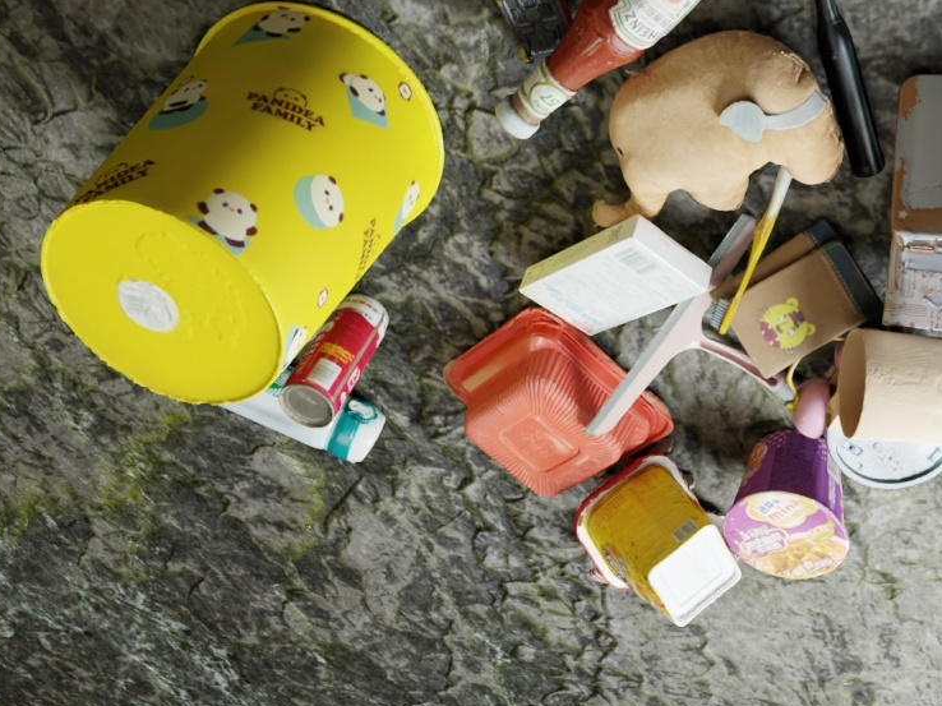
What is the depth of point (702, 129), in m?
0.83
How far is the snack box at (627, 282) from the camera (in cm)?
97.5
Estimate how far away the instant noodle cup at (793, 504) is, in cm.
107.0
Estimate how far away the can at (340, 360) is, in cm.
107.6
